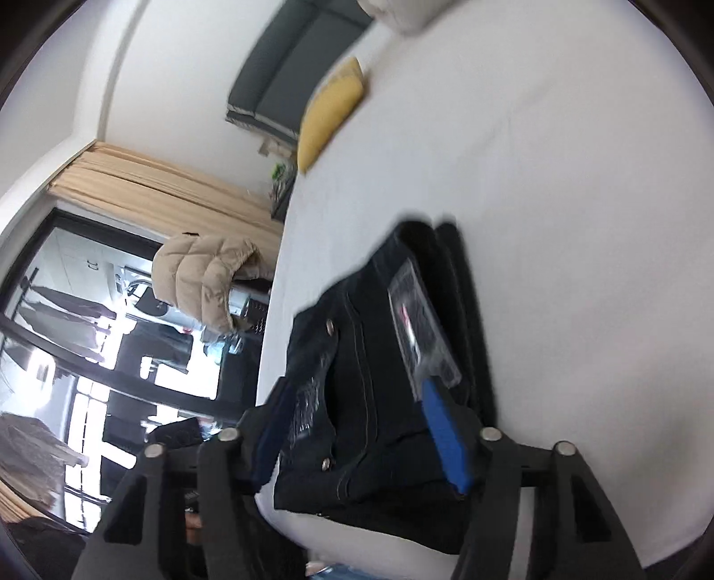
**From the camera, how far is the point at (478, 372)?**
0.138 m

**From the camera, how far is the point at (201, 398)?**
1.188 m

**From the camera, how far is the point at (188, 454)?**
0.068 m

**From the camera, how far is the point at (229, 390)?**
1.450 m

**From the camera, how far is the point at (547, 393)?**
0.103 m

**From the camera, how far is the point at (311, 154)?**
0.816 m

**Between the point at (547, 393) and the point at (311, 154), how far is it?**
0.939 m

